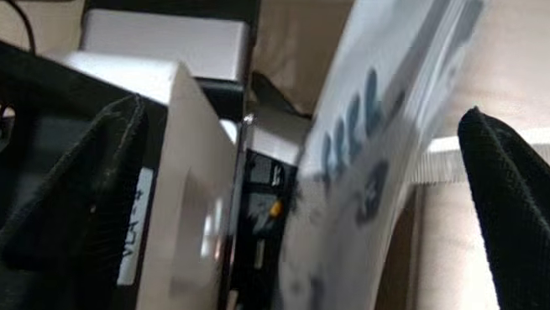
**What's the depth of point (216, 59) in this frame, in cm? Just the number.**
44.2

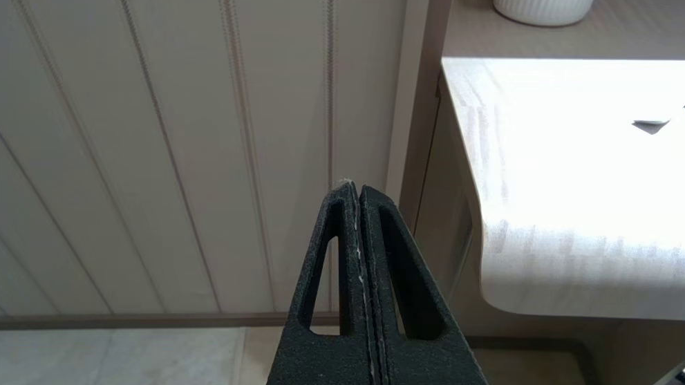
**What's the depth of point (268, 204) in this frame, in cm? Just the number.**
66.3

